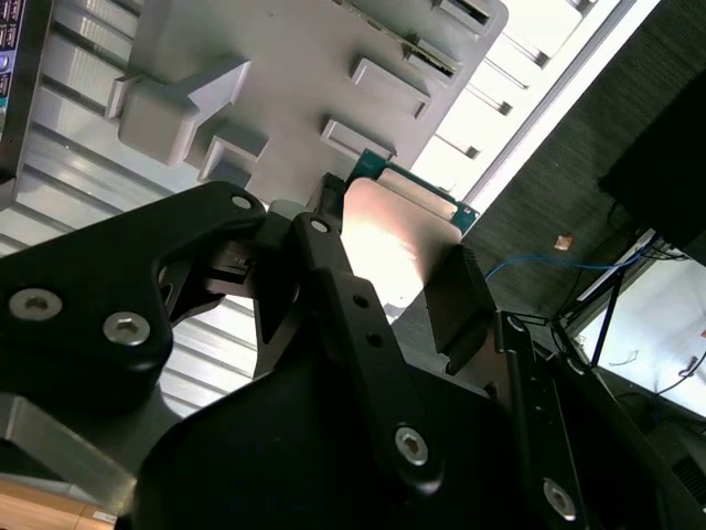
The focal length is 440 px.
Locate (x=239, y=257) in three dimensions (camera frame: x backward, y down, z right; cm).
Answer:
(-10.8, -0.1, -2.8)

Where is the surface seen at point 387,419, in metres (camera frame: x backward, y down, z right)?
(-0.067, 0.024, 0.006)

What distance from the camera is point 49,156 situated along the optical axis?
13.74 inches

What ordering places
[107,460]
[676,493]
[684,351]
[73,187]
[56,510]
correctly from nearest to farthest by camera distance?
[107,460], [676,493], [73,187], [56,510], [684,351]

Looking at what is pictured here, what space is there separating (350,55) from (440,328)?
23.1cm

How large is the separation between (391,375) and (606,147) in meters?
1.326

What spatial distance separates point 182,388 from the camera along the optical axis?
485mm

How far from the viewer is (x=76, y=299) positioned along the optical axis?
65 mm

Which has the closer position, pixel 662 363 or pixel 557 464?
pixel 557 464

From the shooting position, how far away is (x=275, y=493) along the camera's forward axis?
5.7 cm

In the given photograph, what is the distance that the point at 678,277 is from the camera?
1.219m

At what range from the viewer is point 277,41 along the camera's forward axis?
299mm

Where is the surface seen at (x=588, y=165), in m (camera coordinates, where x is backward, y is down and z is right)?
(-1.196, -0.269, 0.653)

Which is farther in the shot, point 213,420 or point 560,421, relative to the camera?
point 560,421

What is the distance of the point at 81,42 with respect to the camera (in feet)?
1.007

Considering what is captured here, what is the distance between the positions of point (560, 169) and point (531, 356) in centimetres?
125.3

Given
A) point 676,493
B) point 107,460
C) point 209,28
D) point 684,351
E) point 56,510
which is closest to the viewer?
point 107,460

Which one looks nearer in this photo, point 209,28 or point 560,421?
point 560,421

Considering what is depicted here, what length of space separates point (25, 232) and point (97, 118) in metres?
0.136

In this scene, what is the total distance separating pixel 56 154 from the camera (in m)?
0.348

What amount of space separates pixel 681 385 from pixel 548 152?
3.141 ft

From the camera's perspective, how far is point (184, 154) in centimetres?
20.7

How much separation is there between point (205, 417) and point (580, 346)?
1.506 metres
